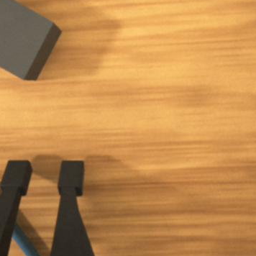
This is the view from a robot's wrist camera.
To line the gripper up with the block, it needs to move 16 millimeters to the left.
